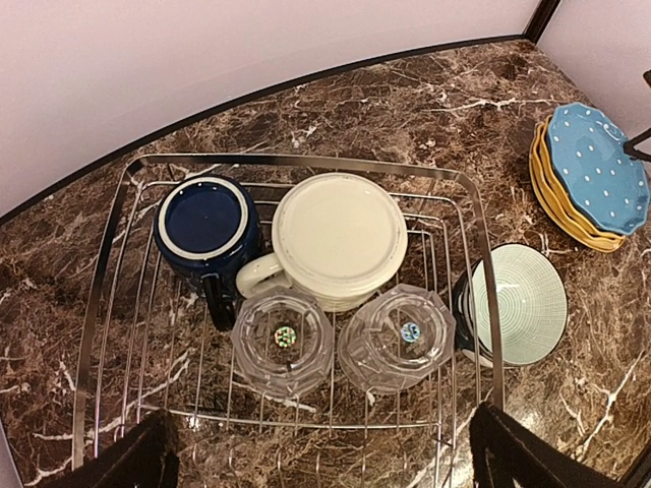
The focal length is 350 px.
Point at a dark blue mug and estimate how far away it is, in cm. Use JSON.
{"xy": [206, 223], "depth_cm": 25.2}
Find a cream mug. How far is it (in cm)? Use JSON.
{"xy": [338, 228], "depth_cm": 25.5}
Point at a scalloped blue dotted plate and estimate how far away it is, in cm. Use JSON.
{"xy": [606, 185], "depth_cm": 35.9}
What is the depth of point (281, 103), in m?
0.449
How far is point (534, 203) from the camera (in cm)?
40.6
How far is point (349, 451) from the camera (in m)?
0.288
